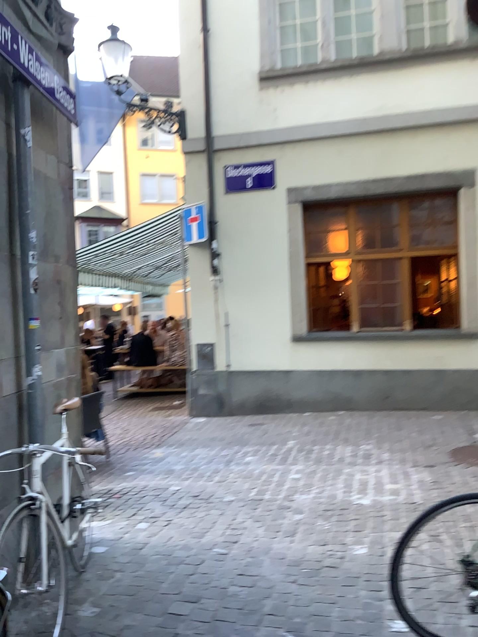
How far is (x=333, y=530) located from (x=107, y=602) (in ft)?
4.81

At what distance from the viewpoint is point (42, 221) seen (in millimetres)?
3072

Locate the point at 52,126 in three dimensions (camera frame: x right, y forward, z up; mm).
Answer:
(-1126, 3211, 1120)

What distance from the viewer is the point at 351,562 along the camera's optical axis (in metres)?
2.90

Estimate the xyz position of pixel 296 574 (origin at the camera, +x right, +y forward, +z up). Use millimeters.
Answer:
(308, 2801, -1393)

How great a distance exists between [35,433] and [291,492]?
216cm

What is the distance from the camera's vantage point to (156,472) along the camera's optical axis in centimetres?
498

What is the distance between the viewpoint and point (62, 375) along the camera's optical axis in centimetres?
318

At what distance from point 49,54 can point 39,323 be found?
1.67 metres

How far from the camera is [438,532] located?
3.19 metres

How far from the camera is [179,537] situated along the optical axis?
3.35m

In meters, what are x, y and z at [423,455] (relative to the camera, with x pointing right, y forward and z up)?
(1.74, 4.97, -1.35)

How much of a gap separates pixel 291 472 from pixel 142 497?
134 cm

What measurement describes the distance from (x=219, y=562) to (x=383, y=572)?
35.2 inches

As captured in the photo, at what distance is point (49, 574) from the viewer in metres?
2.12

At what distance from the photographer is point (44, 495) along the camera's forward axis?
88.0 inches

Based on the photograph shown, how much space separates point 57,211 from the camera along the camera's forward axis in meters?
3.27
